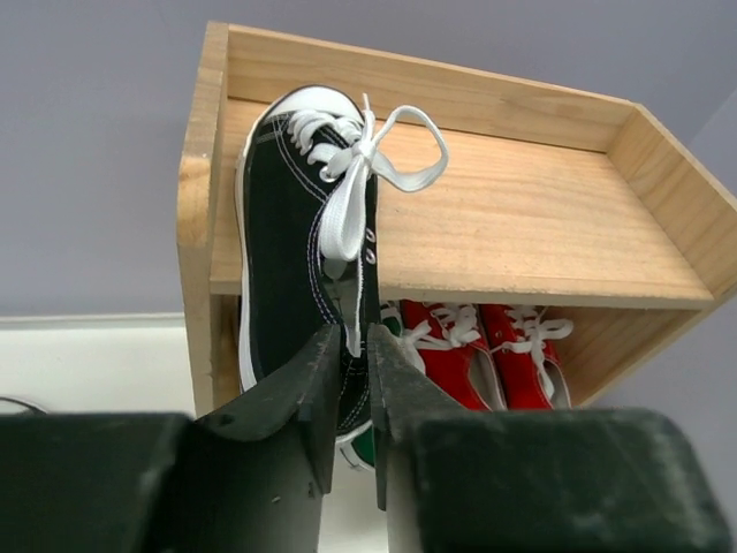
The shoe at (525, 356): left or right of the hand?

right

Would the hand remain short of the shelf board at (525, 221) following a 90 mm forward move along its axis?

Yes.

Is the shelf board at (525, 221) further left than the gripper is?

No.

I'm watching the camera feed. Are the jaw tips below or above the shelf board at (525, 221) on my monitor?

Below.

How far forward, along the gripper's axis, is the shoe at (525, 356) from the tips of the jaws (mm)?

148

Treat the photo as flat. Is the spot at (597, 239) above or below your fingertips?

Above.

